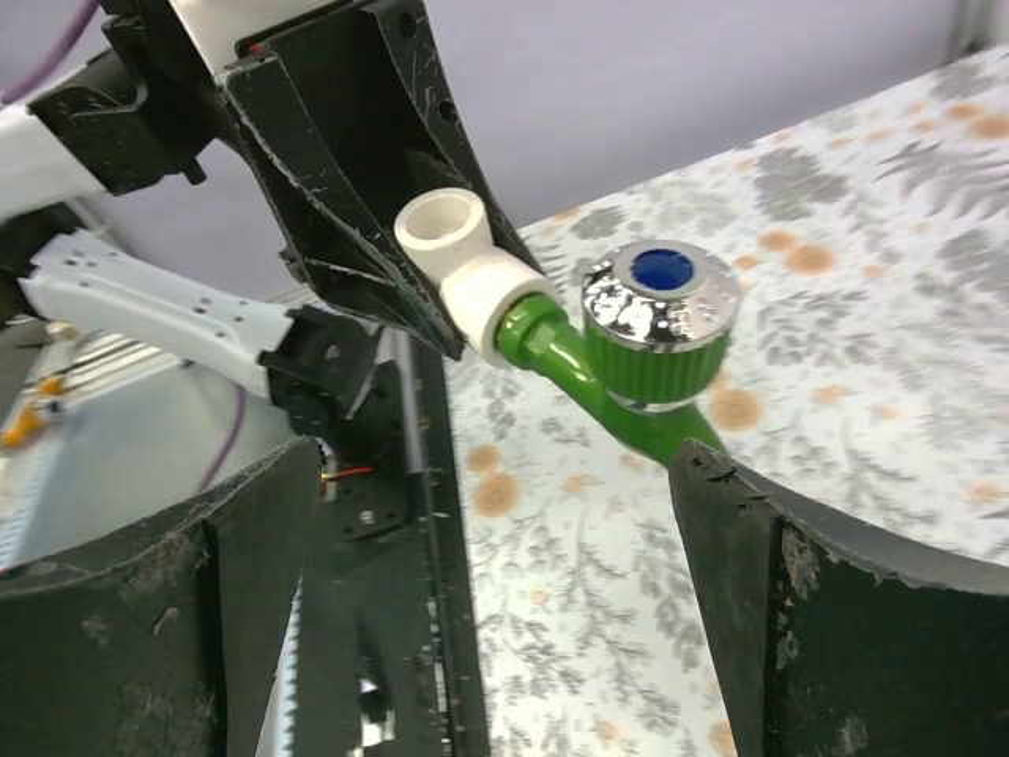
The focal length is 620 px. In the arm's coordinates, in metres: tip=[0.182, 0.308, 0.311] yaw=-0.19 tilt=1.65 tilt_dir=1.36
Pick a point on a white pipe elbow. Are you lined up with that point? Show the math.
White pipe elbow: at (443, 229)
Spot straight below the gripper: (641, 751)
Offset right in the picture ≈ -0.020 m
Offset up in the picture ≈ 0.111 m
Picture right, in the arm's axes = (cos(yaw), sin(yaw)) = (cos(-0.19), sin(-0.19)) = (0.982, -0.189)
Picture up, in the arm's axes = (-sin(yaw), cos(yaw)) = (0.189, 0.982)
Move = offset right * picture right + offset up * picture up = -0.020 * (0.982, -0.189) + 0.111 * (0.189, 0.982) = (0.001, 0.113) m
Goal = tip + move = (0.182, 0.308) + (0.001, 0.113) = (0.183, 0.421) m
Length of the move = sqrt(0.001^2 + 0.113^2) = 0.113 m
Lined up (within 0.02 m)? 0.113 >= 0.02, so no
